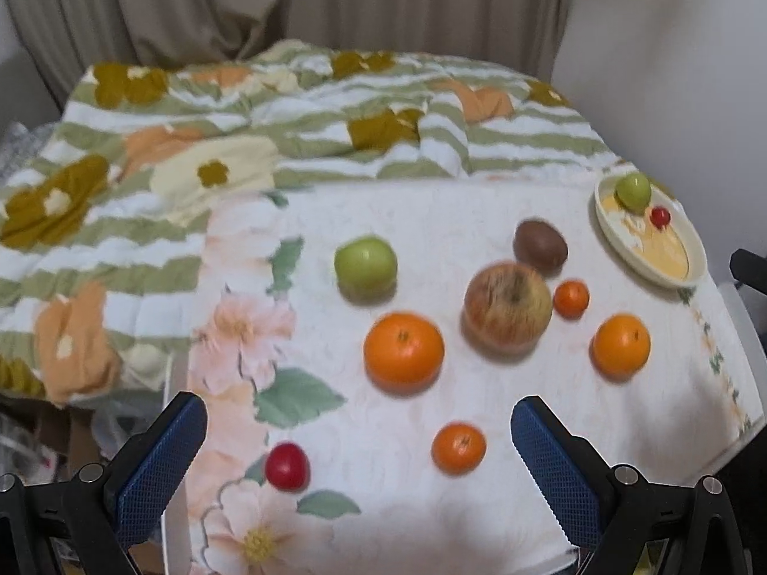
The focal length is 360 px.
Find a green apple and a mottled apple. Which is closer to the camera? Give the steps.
Green apple: pixel (365, 267), depth ≈ 28.7 cm
Mottled apple: pixel (508, 304), depth ≈ 25.4 cm
Comparison: 25.4 < 28.7
Closer to the camera: mottled apple
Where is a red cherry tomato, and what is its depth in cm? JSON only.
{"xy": [287, 465], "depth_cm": 21.7}
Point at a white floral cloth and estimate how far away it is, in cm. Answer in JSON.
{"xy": [423, 533], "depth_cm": 20.9}
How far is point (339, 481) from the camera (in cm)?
23.2
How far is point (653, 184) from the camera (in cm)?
59.4
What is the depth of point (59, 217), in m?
0.61
